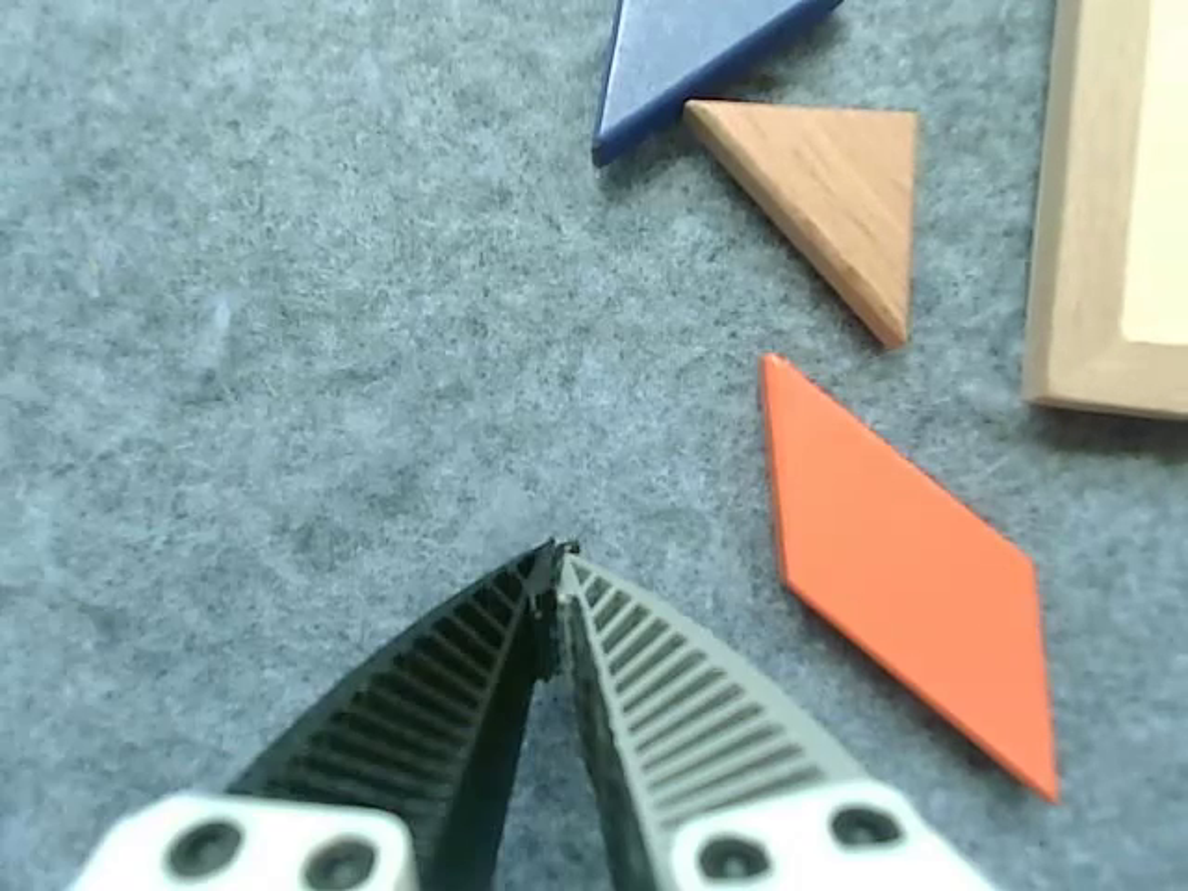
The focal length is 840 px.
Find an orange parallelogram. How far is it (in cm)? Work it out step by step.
Location: (908, 572)
Endpoints: (856, 643), (968, 507)
Size in pixels = sqrt((968 - 856)**2 + (643 - 507)**2) = 176 px
True size ~ 2.5 cm
Depth = focal length * true size / size in pixels = 840 * 2.5 / 176 = 11.9 cm
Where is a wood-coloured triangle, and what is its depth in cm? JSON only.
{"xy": [828, 186], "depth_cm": 12.4}
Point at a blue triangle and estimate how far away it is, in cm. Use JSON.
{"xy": [689, 47], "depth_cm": 12.5}
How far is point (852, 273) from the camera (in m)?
0.123
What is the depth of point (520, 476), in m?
0.133
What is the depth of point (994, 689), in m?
0.119
